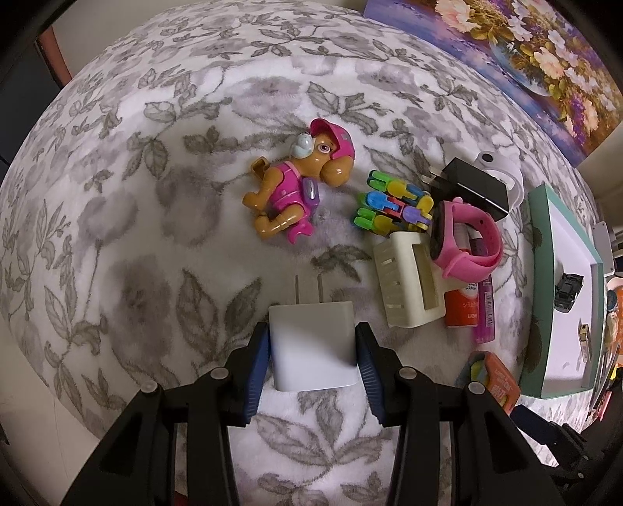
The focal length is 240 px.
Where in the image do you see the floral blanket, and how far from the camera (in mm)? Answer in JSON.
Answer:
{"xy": [155, 233], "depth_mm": 131}

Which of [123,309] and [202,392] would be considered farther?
[123,309]

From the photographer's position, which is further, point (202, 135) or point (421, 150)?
point (421, 150)

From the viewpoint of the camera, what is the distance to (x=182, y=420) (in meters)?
0.060

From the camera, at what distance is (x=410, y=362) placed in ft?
0.446

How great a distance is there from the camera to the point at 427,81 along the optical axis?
193 millimetres

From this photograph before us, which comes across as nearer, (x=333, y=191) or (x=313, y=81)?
(x=333, y=191)

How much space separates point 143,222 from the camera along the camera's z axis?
13.1 cm

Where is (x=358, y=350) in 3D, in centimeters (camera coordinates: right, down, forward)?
(2.2, 3.9, 10.6)

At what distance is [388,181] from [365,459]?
0.176 meters

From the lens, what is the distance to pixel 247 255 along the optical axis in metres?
0.136

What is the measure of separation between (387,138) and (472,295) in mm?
137

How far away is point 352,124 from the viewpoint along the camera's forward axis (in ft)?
0.547

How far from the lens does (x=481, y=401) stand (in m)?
0.054

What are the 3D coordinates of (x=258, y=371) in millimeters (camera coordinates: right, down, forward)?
(-20, 40, 84)

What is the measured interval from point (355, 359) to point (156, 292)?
0.121 metres

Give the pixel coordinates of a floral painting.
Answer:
(525, 46)

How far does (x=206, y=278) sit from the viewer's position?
131 millimetres

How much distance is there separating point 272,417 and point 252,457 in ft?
0.115

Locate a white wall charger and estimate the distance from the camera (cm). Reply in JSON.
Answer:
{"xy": [311, 350], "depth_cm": 10.3}
